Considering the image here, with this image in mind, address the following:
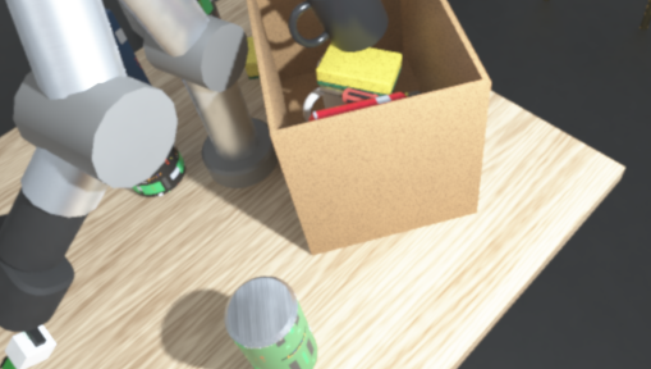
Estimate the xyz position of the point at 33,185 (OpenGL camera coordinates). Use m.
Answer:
(-0.207, 0.000, -0.423)

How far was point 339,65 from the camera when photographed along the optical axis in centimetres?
68.0

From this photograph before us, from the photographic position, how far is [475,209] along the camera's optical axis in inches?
26.52

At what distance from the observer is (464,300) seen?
625mm

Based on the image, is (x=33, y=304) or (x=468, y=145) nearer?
(x=33, y=304)

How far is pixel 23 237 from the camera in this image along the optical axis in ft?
1.461

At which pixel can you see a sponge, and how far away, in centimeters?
[360, 69], 67.5 centimeters

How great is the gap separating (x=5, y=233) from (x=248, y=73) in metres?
0.466

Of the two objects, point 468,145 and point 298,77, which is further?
point 298,77

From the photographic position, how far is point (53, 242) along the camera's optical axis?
1.485 feet

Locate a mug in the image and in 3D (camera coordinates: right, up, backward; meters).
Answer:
(344, 10), at (0.021, 0.190, -0.622)

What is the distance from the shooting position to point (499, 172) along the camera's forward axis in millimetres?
708

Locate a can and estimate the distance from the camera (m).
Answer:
[271,331], 0.509 m

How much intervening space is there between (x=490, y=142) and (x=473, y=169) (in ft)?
0.474

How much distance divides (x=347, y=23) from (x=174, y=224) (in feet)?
1.073

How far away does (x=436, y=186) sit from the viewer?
2.029ft

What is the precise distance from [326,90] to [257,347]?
307 millimetres

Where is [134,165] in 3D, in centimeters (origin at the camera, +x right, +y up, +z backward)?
(-13.3, 1.4, -41.3)

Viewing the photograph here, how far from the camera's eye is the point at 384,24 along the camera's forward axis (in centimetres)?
67.7
